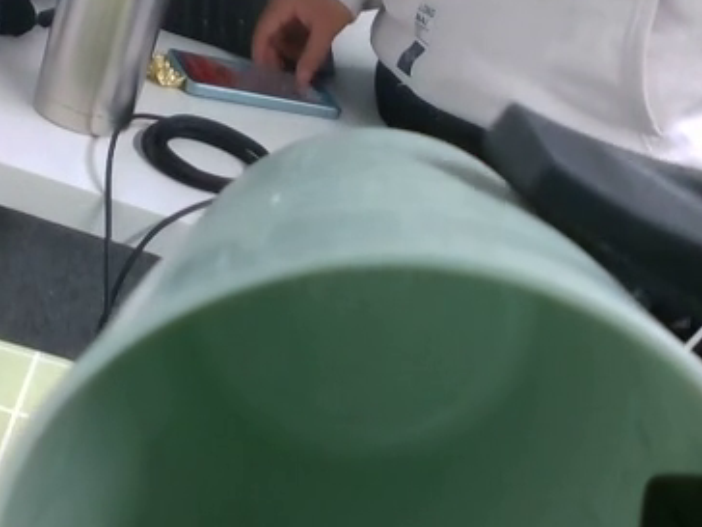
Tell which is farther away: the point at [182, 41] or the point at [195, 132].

The point at [182, 41] is the farther one.

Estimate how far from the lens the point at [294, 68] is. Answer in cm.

About 98.2 cm.

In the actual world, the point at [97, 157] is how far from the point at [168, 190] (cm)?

It comes to 5.6 cm.

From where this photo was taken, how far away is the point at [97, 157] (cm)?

78.4 cm from the camera.

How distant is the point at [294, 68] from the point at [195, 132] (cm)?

Around 18.2 cm.

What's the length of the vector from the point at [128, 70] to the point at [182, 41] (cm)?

Looks like 19.1 cm.

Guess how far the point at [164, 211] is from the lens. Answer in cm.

I'd say 74.9 cm.

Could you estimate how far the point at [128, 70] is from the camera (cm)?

Close to 78.5 cm.

